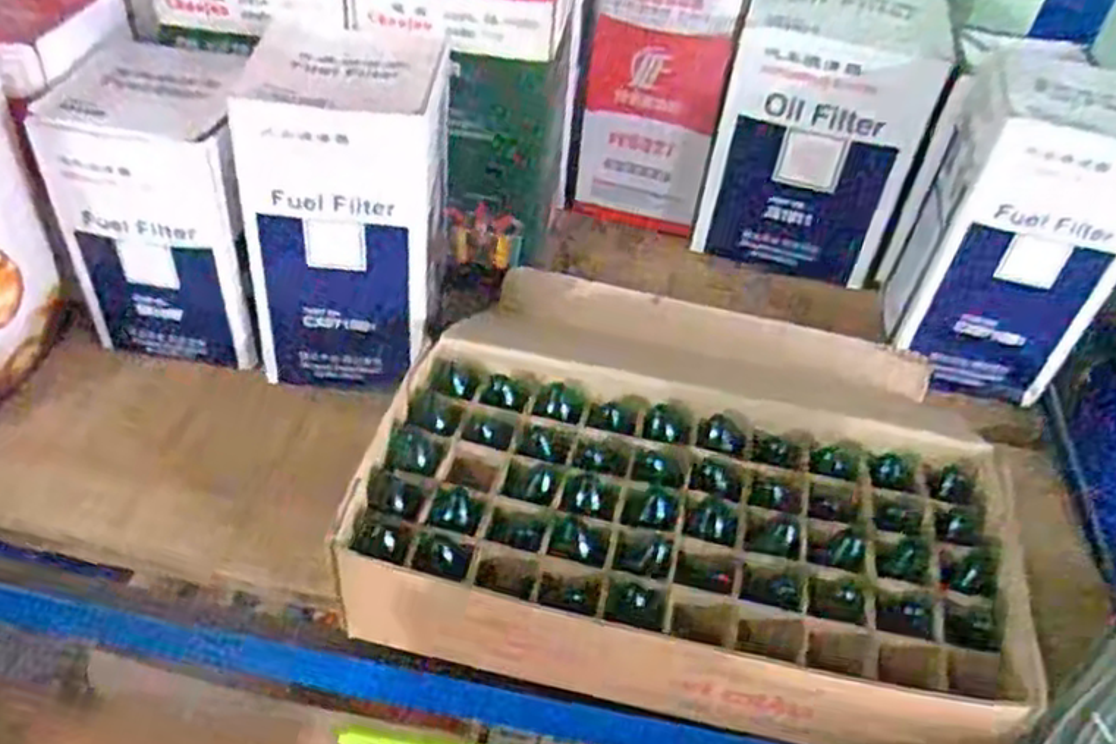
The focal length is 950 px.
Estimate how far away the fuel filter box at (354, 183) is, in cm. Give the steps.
Edges: (337, 27), (323, 385)
Real size: about 18.0 cm
Apparent size = sqrt((337 - 323)^2 + (385 - 27)^2) = 358 px
Distance from the camera = focal length * real size / apparent size = 950 * 18.0 / 358 = 47.8 cm
